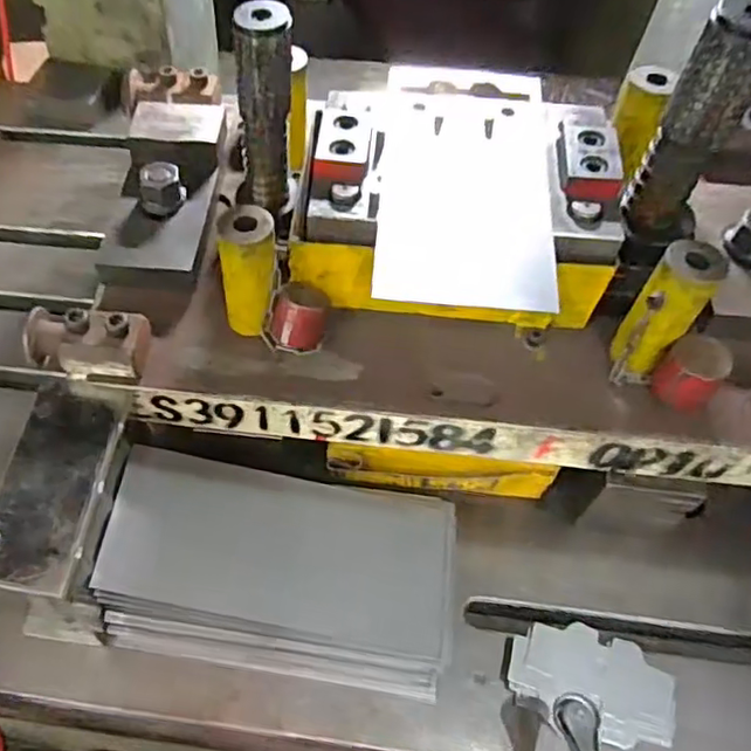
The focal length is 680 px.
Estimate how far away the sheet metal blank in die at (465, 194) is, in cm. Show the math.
Opposite edges: (464, 95), (464, 311)
Real span ≈ 15.8 cm
Apparent span = 311 − 95 = 216 px
Distance = focal length × real span / apparent span = 680 × 15.8 / 216 = 49.7 cm
